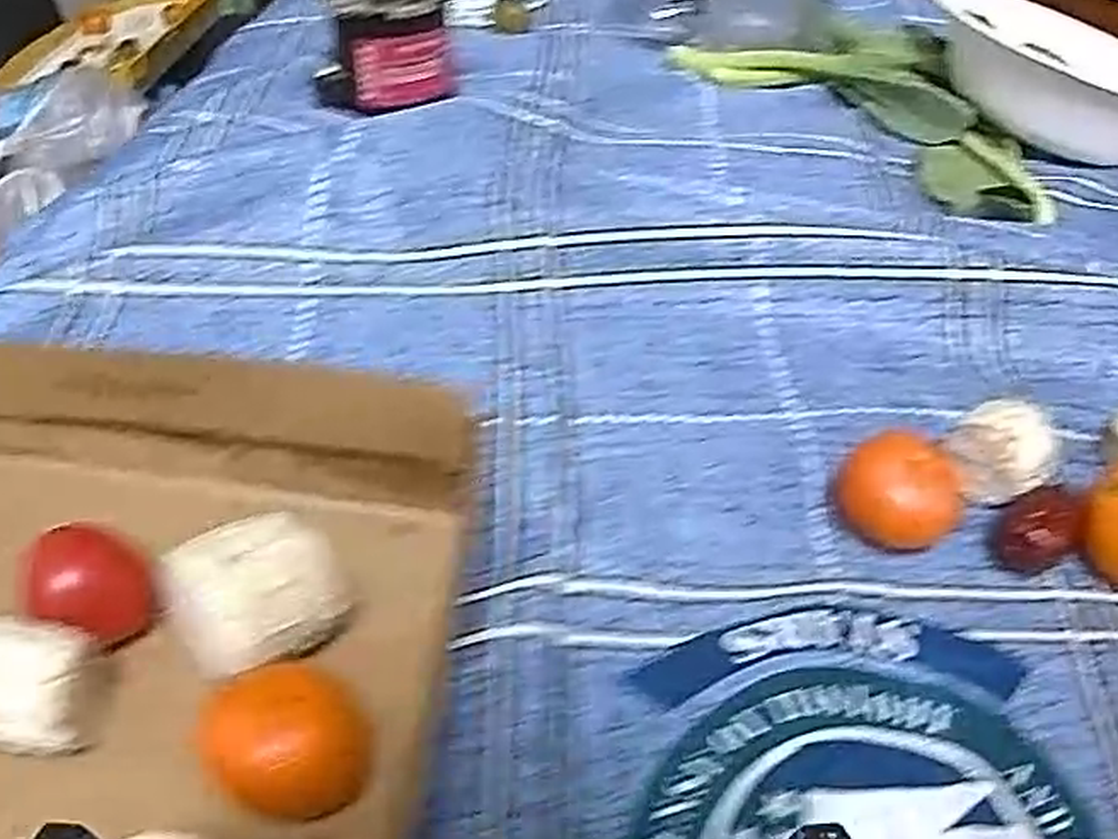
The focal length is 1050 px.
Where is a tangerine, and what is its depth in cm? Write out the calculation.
Pixel: (283, 742)
Edges: (205, 774), (371, 715)
Span in pixels = √((371 − 205)² + (774 − 715)²) = 176 px
Real span ≈ 3.5 cm
Depth = focal length × real span ÷ span in pixels = 1050 × 3.5 ÷ 176 = 20.9 cm
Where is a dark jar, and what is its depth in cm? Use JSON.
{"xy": [394, 52], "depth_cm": 44.3}
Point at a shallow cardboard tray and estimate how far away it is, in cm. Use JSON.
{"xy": [144, 406], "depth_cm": 27.5}
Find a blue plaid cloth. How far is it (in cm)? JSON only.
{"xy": [621, 295], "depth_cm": 34.8}
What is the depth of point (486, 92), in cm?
47.2
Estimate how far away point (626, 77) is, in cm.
48.7
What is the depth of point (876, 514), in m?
0.256
